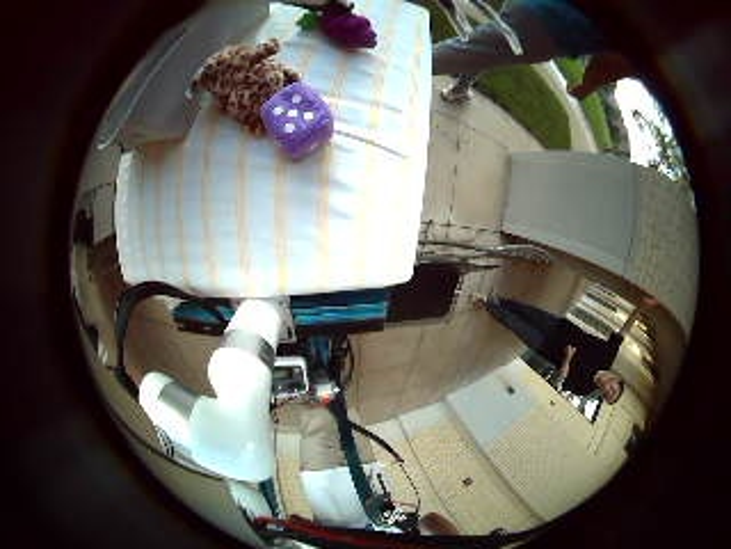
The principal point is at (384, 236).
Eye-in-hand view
Prompt: Compare the depth of the point at (528, 284) and the point at (387, 383). Which is farther?
Response: point at (528, 284)

Prompt: Tell me by how much the point at (519, 362) is farther from the camera than the point at (464, 138). Give it in cm. Digits only.
Response: 157.6

Prompt: Say whether the point at (439, 209) sits closer to the lens than the point at (378, 307) does. Answer yes or no.
Response: No

Prompt: distance camera the point at (444, 129)
Give it in cm. Digits only.
Response: 98.2

Prompt: Could you tell me how far apart the point at (439, 209) and the point at (519, 362) really are (cm)? Digits only.
Response: 403.7

